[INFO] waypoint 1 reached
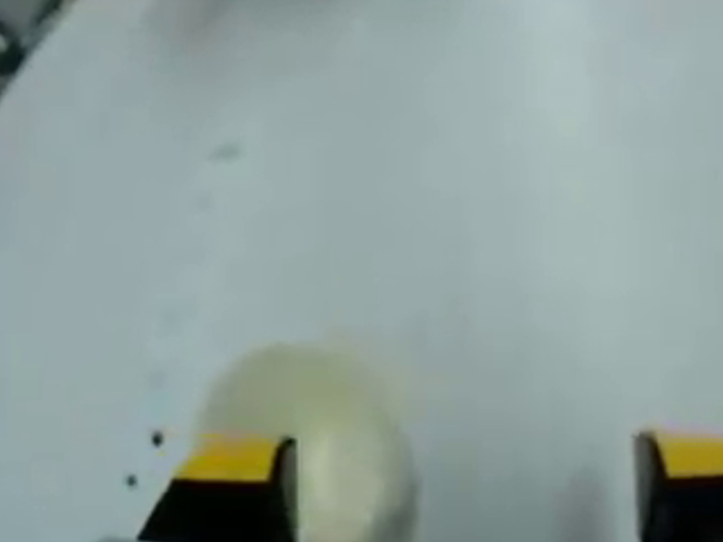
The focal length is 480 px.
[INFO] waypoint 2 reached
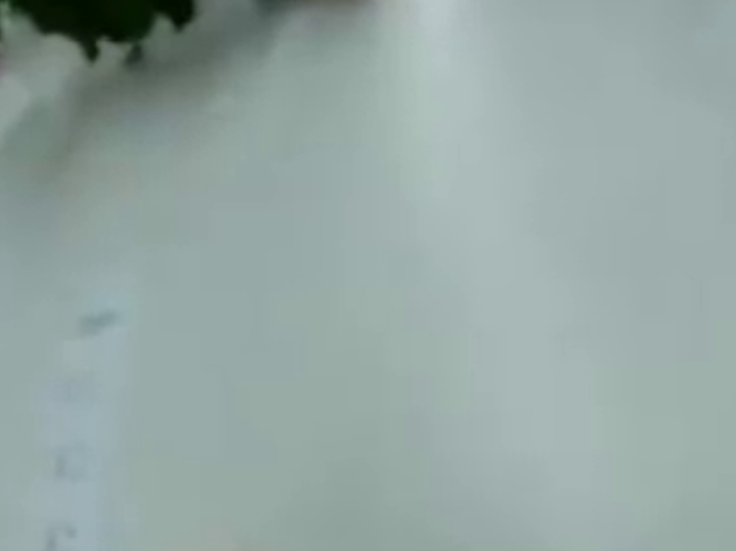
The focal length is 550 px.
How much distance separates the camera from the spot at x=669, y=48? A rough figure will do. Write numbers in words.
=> Three hundred sixty-eight millimetres.
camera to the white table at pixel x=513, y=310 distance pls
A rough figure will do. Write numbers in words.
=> Two hundred thirty-six millimetres.
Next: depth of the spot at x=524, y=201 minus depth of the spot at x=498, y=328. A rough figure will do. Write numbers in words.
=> Forty-six millimetres.
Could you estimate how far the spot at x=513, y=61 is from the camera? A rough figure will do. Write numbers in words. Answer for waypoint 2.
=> Three hundred seventy-five millimetres.
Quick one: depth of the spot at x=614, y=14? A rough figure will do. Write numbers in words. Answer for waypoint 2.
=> Four hundred fifteen millimetres.
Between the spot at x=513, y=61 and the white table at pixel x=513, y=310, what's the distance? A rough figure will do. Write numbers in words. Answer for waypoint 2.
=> Two hundred twenty-eight millimetres.
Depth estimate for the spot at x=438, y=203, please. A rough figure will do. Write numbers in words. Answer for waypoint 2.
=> Two hundred eighty-eight millimetres.
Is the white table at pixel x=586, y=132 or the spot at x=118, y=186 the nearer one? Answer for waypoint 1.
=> The white table at pixel x=586, y=132.
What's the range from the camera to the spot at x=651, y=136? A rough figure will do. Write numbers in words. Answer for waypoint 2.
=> Two hundred ninety-eight millimetres.
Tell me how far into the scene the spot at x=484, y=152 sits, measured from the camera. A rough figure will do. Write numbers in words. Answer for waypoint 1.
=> Two hundred seventy-two millimetres.
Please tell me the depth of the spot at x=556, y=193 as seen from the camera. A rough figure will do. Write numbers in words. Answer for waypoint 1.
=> Two hundred forty-six millimetres.
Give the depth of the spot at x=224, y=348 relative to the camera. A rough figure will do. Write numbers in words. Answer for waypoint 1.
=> Two hundred sixty-four millimetres.
